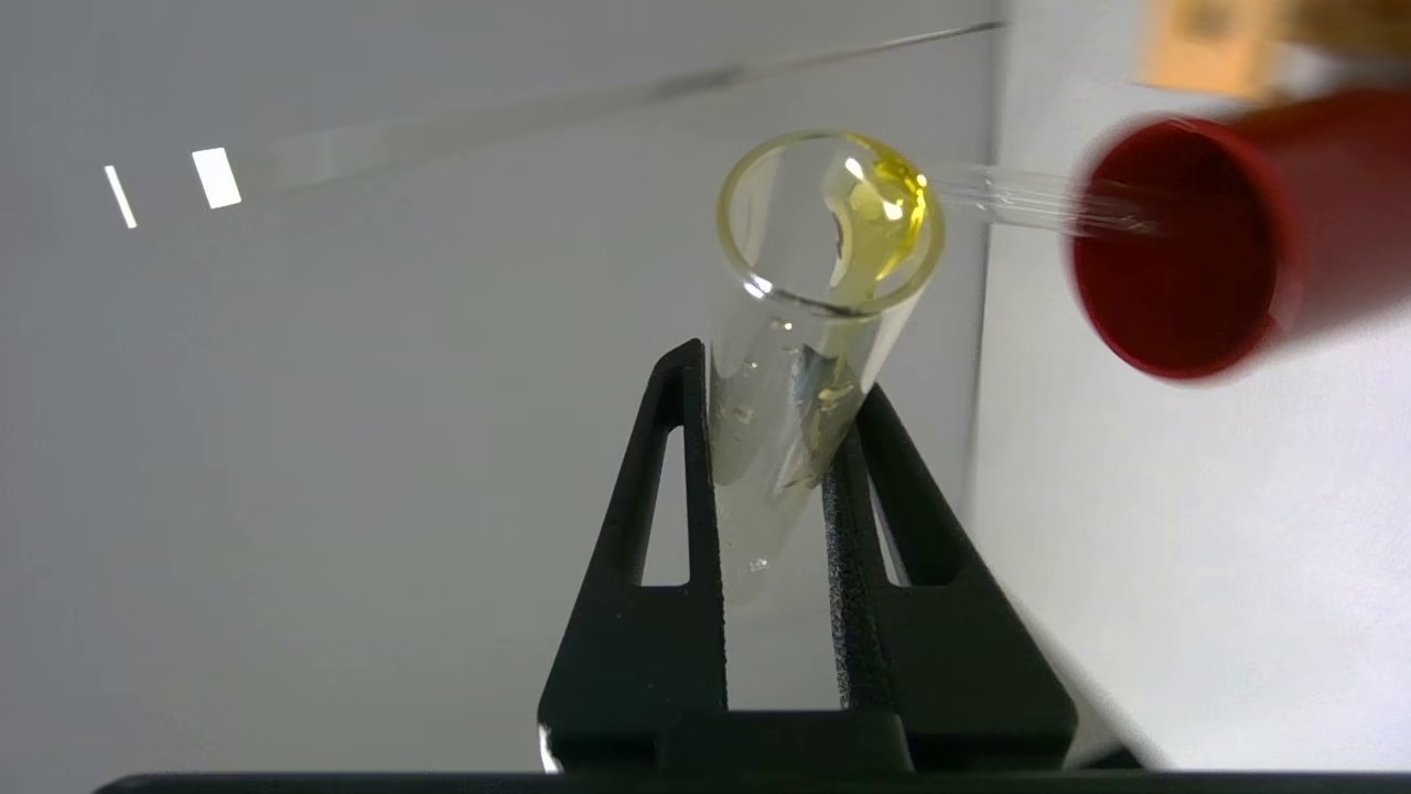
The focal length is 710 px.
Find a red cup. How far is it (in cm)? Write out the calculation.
Pixel: (1295, 244)
Edge pixels: (1232, 121), (1266, 345)
Span in pixels = sqrt((1266 - 1232)^2 + (345 - 121)^2) = 227 px
Actual span: about 6.7 cm
Depth = focal length * actual span / span in pixels = 710 * 6.7 / 227 = 21.0 cm
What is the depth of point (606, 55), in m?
0.352
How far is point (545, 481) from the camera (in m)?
0.467
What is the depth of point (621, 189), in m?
0.384
